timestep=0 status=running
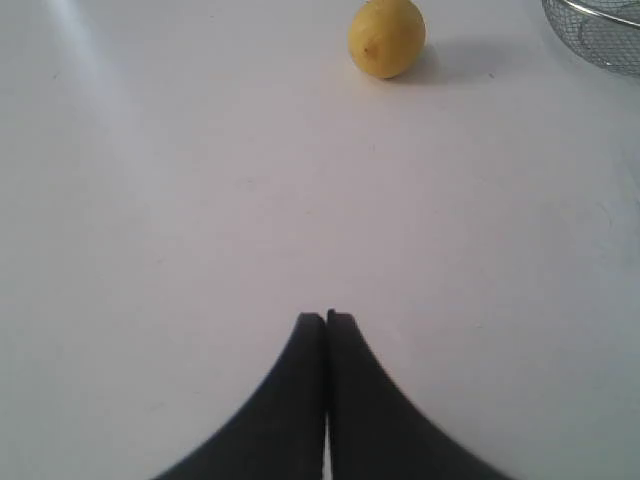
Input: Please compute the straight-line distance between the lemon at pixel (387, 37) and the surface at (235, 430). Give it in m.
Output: 0.325 m
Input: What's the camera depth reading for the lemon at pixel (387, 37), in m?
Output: 0.349 m
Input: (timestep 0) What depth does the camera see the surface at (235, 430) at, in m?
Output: 0.071 m
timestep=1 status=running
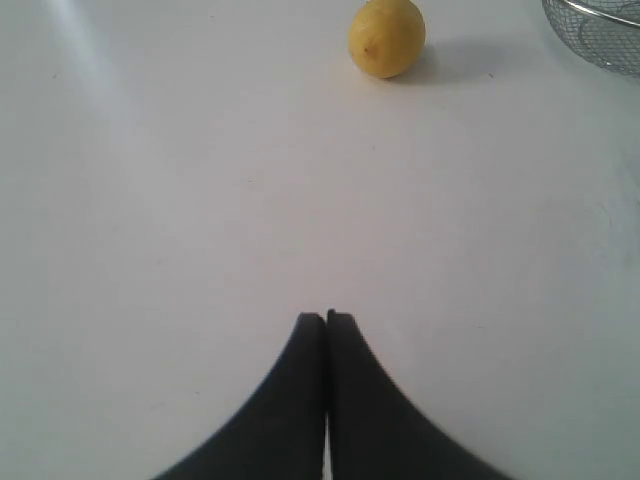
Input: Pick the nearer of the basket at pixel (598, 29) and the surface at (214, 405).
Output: the surface at (214, 405)
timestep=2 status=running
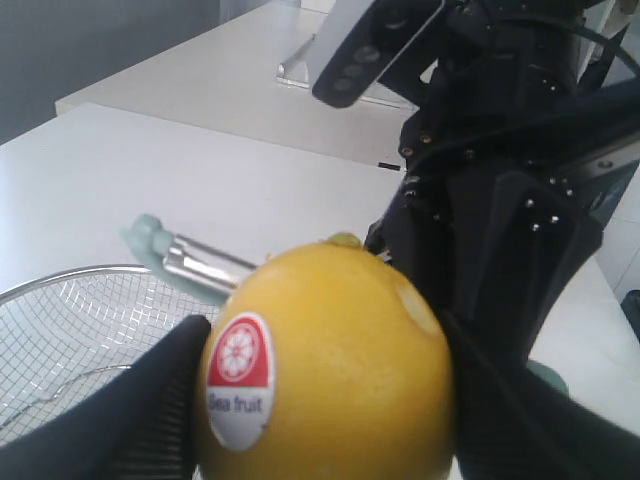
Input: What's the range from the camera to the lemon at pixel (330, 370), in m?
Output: 0.084 m
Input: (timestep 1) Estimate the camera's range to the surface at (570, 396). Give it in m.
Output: 0.217 m
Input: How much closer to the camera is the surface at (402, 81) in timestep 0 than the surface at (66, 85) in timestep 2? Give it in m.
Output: 0.834 m
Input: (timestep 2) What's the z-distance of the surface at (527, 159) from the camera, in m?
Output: 0.169 m
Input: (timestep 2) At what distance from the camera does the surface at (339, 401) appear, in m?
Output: 0.083 m
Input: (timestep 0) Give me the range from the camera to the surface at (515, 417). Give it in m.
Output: 0.212 m
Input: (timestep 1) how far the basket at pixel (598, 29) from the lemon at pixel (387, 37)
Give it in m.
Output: 0.149 m
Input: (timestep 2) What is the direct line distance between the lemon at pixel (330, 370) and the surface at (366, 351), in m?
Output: 0.007 m
